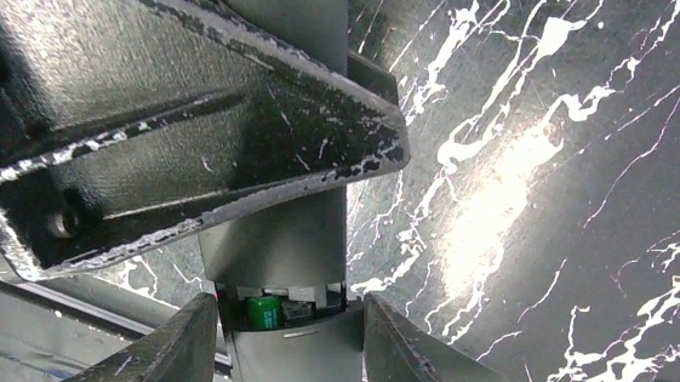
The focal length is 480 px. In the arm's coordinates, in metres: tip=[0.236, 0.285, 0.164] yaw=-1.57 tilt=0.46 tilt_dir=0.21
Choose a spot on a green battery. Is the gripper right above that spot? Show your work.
Green battery: pixel (263, 309)
Where the gripper would land: (291, 307)
Gap right in the picture ~ -0.006 m
Gap up in the picture ~ 0.010 m
Picture right, in the arm's axes = (cos(yaw), sin(yaw)) = (cos(-1.57), sin(-1.57)) = (0.001, -1.000)
Picture up, in the arm's axes = (-sin(yaw), cos(yaw)) = (1.000, 0.001)
Move = gap right * picture right + gap up * picture up = -0.006 * (0.001, -1.000) + 0.010 * (1.000, 0.001) = (0.010, 0.006) m
Target = tip + move = (0.236, 0.285) + (0.010, 0.006) = (0.246, 0.291) m
Length of the move = sqrt(0.010**2 + 0.006**2) = 0.012 m
Lined up (within 0.02 m)? 0.012 < 0.02, so yes
